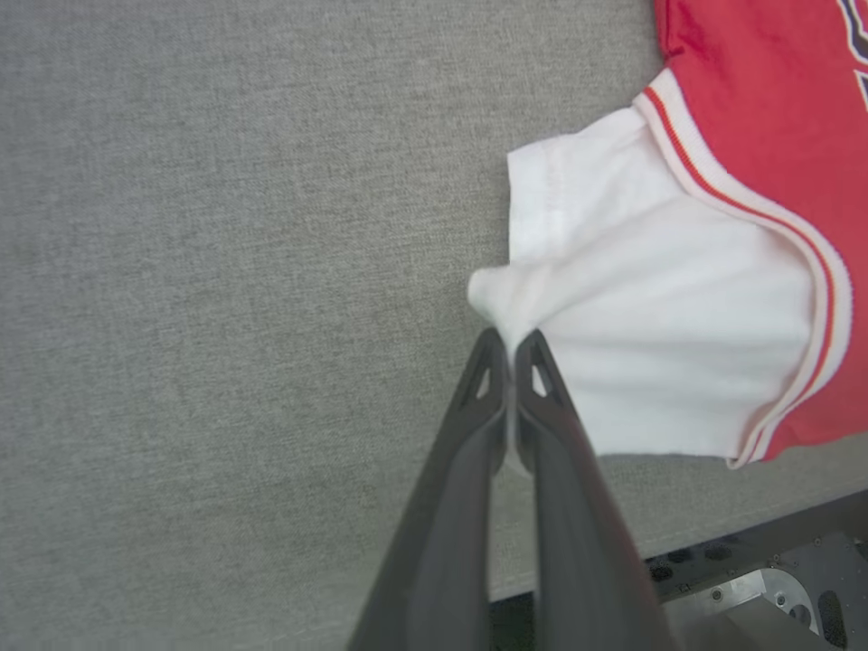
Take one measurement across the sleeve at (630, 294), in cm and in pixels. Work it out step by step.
Actual span ≈ 12.0 cm
Edge pixels: (510, 188), (759, 407)
Span in pixels = √((759 − 510)² + (407 − 188)²) = 332 px
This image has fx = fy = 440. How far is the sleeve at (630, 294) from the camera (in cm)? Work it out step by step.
Depth = focal length × actual span / span in pixels = 440 × 12.0 / 332 = 15.9 cm
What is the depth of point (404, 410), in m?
0.141
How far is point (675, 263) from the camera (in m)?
0.149
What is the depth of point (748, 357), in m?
0.154
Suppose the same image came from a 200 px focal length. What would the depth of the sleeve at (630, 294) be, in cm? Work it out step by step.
Depth = focal length × actual span / span in pixels = 200 × 12.0 / 332 = 7.2 cm
